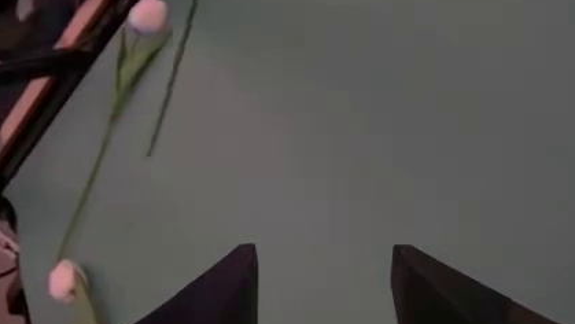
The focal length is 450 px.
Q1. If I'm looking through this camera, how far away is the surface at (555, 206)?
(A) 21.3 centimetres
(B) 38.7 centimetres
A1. A

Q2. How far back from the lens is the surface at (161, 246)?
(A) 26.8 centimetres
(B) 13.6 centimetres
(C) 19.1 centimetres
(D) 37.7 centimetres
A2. D

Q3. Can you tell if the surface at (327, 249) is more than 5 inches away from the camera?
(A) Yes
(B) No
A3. A

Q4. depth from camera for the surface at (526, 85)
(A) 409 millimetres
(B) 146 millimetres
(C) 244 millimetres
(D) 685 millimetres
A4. C

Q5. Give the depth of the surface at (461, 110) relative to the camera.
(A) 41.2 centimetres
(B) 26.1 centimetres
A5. B

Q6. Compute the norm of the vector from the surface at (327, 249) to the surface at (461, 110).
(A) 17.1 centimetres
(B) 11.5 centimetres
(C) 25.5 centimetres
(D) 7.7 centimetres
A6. B

